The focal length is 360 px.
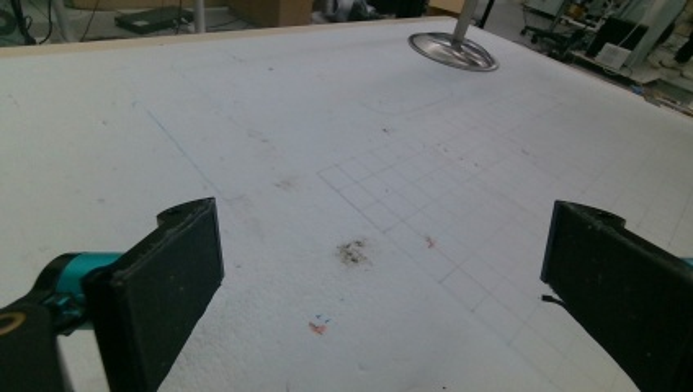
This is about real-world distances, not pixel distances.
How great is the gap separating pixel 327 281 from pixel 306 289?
0.013 m

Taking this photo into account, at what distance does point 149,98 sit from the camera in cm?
30.0

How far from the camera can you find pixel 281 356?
0.159 meters

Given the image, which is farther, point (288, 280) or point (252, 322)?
point (288, 280)

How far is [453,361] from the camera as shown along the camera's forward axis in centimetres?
17.3

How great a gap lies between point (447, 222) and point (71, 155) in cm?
25.7

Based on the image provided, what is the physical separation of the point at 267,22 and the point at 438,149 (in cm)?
214.4

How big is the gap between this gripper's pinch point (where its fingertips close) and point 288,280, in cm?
9.6

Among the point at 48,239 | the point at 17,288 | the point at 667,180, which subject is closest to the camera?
the point at 17,288

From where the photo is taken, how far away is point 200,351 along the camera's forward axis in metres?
0.154

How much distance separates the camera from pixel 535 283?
223 millimetres

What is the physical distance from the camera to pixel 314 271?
0.649 ft

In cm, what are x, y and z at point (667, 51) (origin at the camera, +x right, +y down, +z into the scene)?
(295.4, -131.4, 322.5)

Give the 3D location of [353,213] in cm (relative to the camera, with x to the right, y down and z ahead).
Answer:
(0.6, 1.3, 24.0)

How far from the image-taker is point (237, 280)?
0.605 feet

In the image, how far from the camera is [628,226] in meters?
0.292

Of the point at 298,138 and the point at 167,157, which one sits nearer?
the point at 167,157

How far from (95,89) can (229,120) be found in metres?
0.116

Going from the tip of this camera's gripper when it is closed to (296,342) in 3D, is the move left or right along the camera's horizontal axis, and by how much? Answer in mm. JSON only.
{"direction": "left", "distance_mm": 33}

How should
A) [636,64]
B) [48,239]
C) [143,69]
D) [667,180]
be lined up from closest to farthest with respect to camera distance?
[48,239] < [143,69] < [667,180] < [636,64]

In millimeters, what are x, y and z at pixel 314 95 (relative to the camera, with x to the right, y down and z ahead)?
(-31, -101, 362)

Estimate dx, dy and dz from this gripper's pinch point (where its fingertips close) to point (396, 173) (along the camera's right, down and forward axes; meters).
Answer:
(0.030, -0.023, 0.172)

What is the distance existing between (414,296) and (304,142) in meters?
0.156

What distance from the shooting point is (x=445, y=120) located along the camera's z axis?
0.375 meters

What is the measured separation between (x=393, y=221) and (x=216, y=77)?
237 millimetres

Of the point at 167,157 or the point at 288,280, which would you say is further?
the point at 167,157

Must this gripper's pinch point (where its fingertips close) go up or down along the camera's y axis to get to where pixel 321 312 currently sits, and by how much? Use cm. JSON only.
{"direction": "down", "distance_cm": 5.3}
